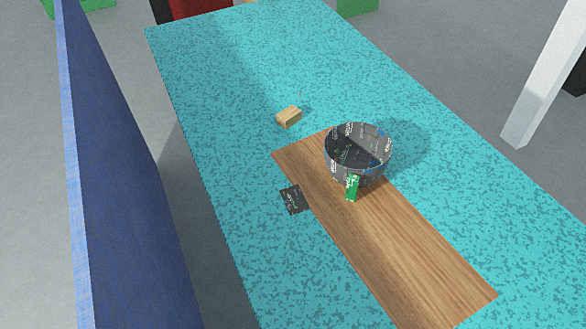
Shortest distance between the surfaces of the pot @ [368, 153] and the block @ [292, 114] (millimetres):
162
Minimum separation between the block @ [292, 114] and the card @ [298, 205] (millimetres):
213
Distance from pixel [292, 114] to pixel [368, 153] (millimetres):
255
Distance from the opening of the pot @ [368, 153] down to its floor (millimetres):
88
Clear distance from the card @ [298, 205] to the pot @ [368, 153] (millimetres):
87
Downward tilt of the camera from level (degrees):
48
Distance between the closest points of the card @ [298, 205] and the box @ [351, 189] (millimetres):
92
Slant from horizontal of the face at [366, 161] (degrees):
0
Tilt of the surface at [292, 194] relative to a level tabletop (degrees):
0
